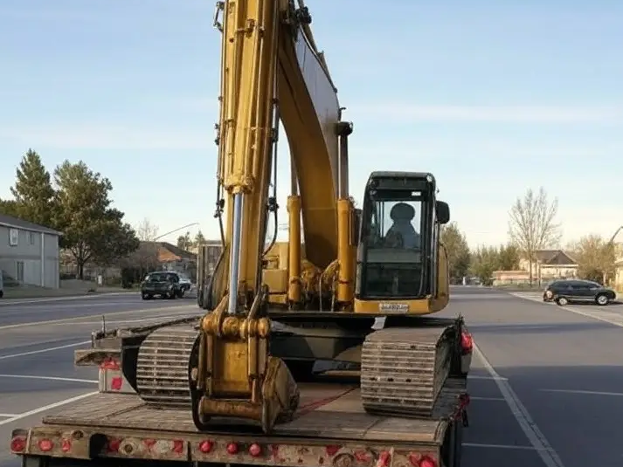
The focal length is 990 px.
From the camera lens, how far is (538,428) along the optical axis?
12.2 m

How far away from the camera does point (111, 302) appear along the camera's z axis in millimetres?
52193

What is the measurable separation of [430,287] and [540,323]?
2758cm

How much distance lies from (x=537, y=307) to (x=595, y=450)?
4034cm

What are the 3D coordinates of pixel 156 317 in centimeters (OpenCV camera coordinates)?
(-529, 287, 3367)

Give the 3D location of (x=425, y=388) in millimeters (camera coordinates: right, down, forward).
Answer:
(756, 1030, 6577)

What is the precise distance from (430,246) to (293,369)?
2.50 metres

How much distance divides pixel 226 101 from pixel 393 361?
2156 mm

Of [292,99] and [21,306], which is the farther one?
[21,306]

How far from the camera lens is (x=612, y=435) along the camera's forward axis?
38.7 ft

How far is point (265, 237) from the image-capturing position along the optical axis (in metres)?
6.86

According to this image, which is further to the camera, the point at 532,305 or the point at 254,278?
the point at 532,305

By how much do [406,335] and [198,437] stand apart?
1824 mm

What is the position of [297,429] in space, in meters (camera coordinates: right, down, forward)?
(-0.09, 1.22, 6.15)

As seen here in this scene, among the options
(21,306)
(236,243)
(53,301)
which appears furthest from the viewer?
(53,301)

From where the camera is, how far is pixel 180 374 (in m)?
6.24

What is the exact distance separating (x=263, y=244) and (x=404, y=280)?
8.24 feet

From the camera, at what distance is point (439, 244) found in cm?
971

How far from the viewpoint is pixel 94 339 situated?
911cm

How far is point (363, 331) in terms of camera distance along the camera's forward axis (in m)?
9.58

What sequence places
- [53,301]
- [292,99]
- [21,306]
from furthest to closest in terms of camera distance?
[53,301], [21,306], [292,99]

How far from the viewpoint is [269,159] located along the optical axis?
689cm

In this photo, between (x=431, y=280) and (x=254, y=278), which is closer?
(x=254, y=278)
